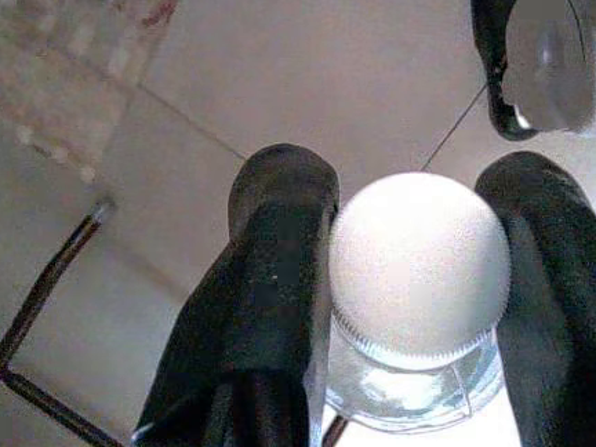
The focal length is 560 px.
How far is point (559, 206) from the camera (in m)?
0.08
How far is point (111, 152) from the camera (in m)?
0.72
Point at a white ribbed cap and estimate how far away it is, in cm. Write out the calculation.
Position in the image: (418, 249)
Edges: (420, 173), (420, 369)
Apparent size = 369 - 173 = 196 px
Physical size ~ 2.8 cm
Depth = focal length * physical size / apparent size = 560 * 2.8 / 196 = 8.0 cm
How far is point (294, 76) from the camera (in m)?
0.63
